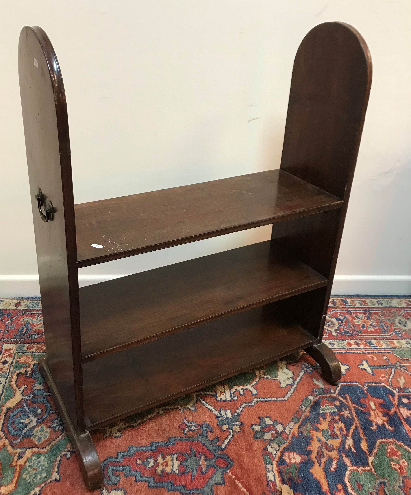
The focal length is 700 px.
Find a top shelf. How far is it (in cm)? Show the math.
Pixel: (191, 214)
Edge pixels: (77, 236), (338, 198)
Span in pixels = √((338 − 77)² + (236 − 198)²) = 264 px
Real span ≈ 59.4 cm
Distance from the camera = focal length × real span / span in pixels = 700 × 59.4 / 264 = 157.5 cm
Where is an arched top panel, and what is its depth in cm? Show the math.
Pixel: (60, 195)
Edge pixels: (36, 26), (75, 427)
Span in pixels = √((75 − 36)² + (427 − 26)²) = 403 px
Real span ≈ 80.0 cm
Distance from the camera = focal length × real span / span in pixels = 700 × 80.0 / 403 = 139.0 cm
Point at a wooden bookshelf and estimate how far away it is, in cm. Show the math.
Pixel: (199, 292)
Edge pixels: (50, 382), (369, 81)
Span in pixels = √((369 − 50)² + (382 − 81)²) = 439 px
Real span ≈ 103.3 cm
Distance from the camera = focal length × real span / span in pixels = 700 × 103.3 / 439 = 164.7 cm
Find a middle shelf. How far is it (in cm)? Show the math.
Pixel: (188, 296)
Edge pixels: (81, 326), (305, 264)
Span in pixels = √((305 − 81)² + (326 − 264)²) = 232 px
Real span ≈ 56.3 cm
Distance from the camera = focal length × real span / span in pixels = 700 × 56.3 / 232 = 169.9 cm
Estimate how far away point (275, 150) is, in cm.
199.1
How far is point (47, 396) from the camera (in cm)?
178.1
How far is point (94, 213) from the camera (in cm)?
156.1
